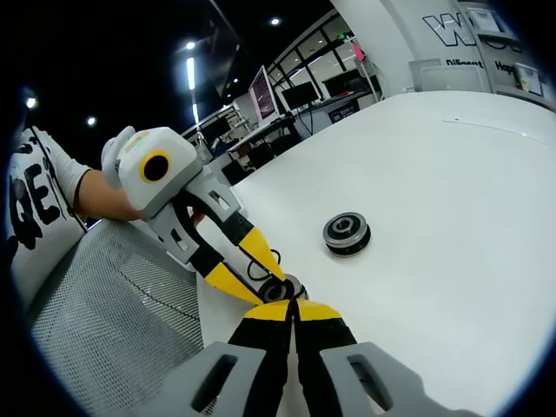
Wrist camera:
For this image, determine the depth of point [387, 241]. approximately 0.143 metres
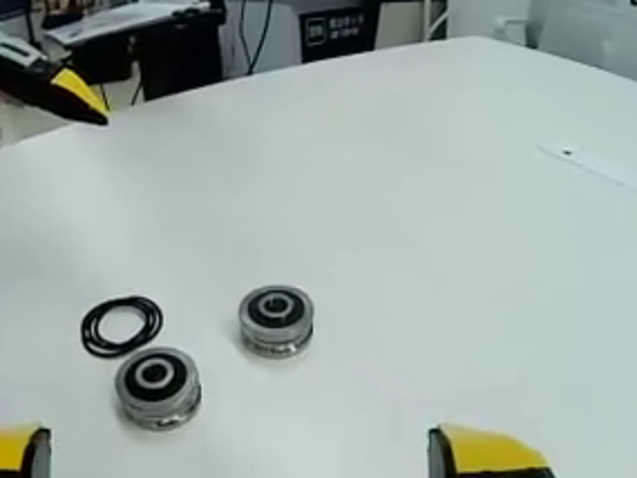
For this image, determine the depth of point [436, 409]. approximately 0.223 metres
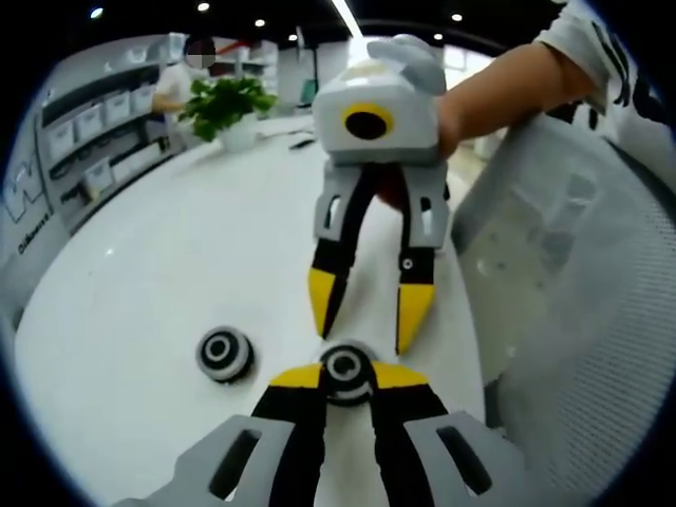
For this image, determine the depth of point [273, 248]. approximately 0.238 metres
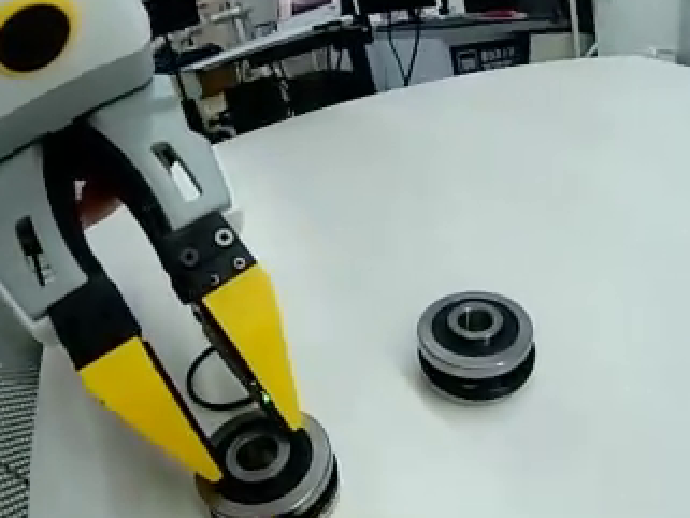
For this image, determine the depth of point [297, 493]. approximately 0.109 metres
